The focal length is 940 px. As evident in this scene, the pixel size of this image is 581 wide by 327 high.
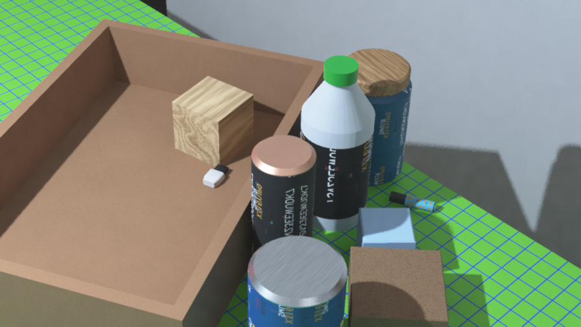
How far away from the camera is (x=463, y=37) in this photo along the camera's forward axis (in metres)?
1.250

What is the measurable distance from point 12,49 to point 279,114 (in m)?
0.348

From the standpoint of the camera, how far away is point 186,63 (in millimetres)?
1024

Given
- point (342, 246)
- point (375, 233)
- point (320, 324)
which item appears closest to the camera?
point (320, 324)

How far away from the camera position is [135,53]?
1.038m

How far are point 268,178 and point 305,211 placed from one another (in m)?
0.049

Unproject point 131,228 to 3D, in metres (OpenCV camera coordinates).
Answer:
(-0.149, 0.061, 0.878)

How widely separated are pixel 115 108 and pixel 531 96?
21.04 inches

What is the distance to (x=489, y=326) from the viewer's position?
79.6 centimetres

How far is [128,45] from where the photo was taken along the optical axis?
103.5 centimetres

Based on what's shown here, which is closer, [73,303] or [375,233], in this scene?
[73,303]

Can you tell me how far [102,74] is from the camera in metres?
1.037

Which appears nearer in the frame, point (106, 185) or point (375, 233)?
point (375, 233)

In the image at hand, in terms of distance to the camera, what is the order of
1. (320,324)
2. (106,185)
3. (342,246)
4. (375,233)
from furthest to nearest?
(106,185) → (342,246) → (375,233) → (320,324)

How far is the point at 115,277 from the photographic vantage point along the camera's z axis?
82.8 cm

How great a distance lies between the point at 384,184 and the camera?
94.1 centimetres

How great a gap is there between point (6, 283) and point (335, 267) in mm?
261

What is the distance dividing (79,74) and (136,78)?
0.286ft

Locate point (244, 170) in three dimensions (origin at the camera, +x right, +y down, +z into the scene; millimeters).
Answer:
(-46, 7, 949)

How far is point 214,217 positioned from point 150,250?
7.3cm

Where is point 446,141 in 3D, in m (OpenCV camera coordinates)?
(0.227, -0.032, 1.360)

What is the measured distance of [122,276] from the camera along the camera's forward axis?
2.718ft

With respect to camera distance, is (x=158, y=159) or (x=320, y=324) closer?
(x=320, y=324)
